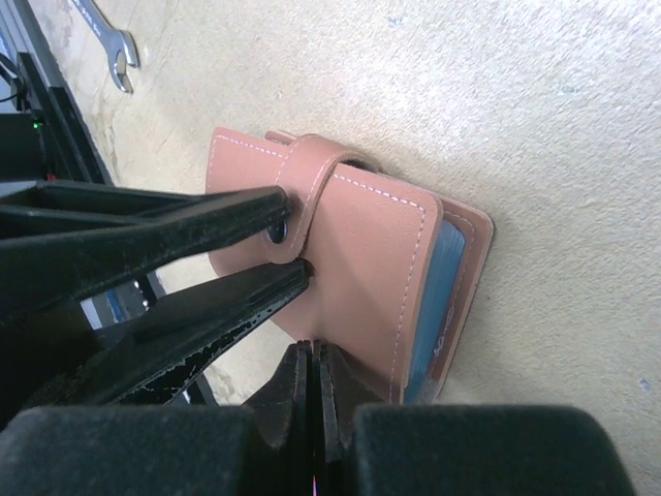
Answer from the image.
far object the spot at (x=231, y=260) vs the spot at (x=382, y=221): The spot at (x=231, y=260)
far object the spot at (x=54, y=100) vs the spot at (x=637, y=60): The spot at (x=54, y=100)
far object the spot at (x=219, y=111) vs the spot at (x=410, y=302): The spot at (x=219, y=111)
the spot at (x=337, y=68) depth from viewpoint: 15.6 cm
distance from the spot at (x=637, y=60) to the spot at (x=231, y=260): 13.8 cm
